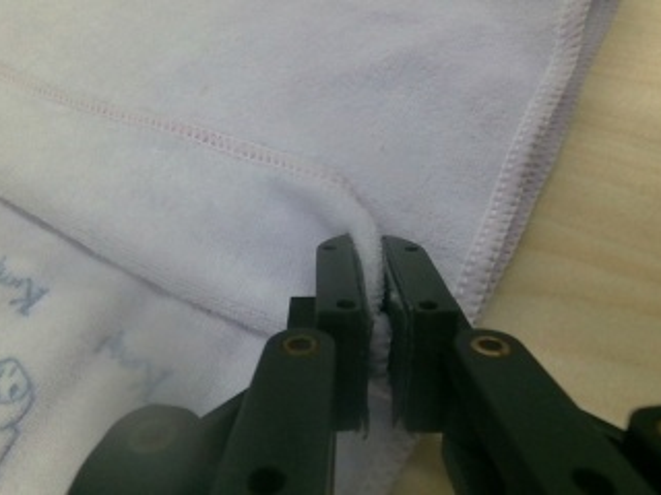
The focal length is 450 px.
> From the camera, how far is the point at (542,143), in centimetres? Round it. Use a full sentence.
In camera coordinates, the point at (542,143) has a depth of 11 centimeters.
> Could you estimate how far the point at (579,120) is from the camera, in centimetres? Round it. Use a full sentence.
Looking through the camera, the point at (579,120) is about 13 centimeters away.
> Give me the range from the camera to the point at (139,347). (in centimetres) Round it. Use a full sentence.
The camera is separated from the point at (139,347) by 10 centimeters.
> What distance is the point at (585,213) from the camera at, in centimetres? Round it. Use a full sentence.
The point at (585,213) appears at a camera distance of 12 centimeters.
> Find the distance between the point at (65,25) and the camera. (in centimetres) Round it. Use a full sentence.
The depth of the point at (65,25) is 20 centimeters.
